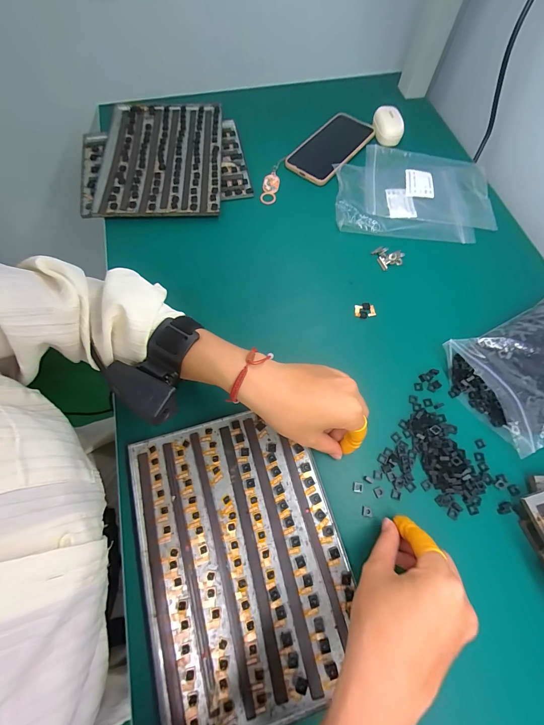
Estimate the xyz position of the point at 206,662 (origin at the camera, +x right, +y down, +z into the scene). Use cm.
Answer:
(-5.5, 25.1, 25.5)

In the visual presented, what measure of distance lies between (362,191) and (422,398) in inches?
12.65

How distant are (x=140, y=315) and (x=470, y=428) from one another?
0.358 m

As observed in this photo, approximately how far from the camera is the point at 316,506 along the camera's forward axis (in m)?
0.300

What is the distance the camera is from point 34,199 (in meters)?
0.630

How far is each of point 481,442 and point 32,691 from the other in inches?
15.85

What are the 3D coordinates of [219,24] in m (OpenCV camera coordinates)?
(-0.079, -0.506, 0.456)

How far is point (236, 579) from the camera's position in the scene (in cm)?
27.7

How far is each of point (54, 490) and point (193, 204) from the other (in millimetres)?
383

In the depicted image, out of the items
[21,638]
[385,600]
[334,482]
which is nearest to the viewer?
[21,638]

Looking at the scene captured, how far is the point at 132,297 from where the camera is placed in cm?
26.8

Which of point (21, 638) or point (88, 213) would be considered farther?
point (88, 213)

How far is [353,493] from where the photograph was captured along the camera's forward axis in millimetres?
307

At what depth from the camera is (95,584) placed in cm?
21.9

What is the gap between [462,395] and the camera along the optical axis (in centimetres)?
34.6

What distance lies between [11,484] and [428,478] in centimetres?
34.6

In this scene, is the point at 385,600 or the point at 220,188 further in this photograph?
the point at 220,188

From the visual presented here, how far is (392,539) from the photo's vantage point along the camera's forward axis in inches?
10.27

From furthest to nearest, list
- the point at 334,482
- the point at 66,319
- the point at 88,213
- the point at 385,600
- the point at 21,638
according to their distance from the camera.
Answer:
the point at 88,213 → the point at 334,482 → the point at 66,319 → the point at 385,600 → the point at 21,638

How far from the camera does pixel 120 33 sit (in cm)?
59.4

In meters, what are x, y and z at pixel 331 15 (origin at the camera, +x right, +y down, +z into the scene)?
(0.111, -0.651, 0.572)

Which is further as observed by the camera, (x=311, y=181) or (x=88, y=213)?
(x=311, y=181)

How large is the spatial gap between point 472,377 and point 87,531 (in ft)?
1.307
